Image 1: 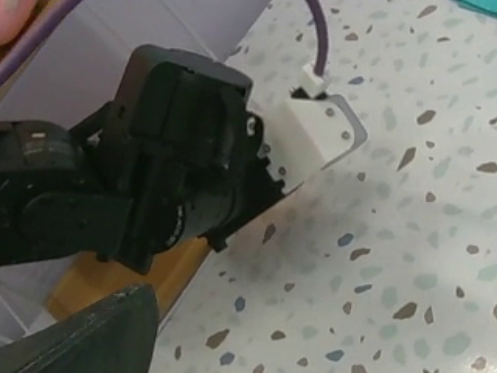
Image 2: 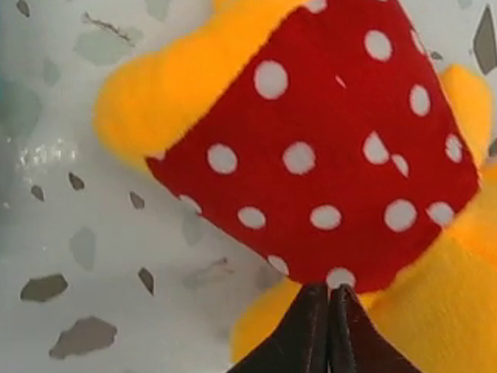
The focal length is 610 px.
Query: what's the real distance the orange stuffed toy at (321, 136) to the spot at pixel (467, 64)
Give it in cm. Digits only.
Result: 11.6
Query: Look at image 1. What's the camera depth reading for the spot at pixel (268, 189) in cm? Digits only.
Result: 46.2
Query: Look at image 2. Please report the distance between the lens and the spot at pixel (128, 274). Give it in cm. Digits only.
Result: 20.8
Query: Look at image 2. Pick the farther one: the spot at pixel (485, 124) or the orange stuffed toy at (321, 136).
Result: spot at pixel (485, 124)
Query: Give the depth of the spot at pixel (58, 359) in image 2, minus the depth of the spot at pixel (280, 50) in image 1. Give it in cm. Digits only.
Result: -54.6
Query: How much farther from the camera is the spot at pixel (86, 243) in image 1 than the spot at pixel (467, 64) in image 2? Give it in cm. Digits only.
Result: 12.0
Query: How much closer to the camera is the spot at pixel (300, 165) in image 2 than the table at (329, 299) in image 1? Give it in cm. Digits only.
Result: 34.5
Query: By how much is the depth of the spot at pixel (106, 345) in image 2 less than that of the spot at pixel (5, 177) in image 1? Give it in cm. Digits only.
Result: 12.1
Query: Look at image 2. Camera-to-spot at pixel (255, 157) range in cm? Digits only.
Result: 15.3
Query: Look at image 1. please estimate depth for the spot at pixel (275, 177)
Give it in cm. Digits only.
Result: 45.9
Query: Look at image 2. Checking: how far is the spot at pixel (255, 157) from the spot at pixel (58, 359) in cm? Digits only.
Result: 10.2
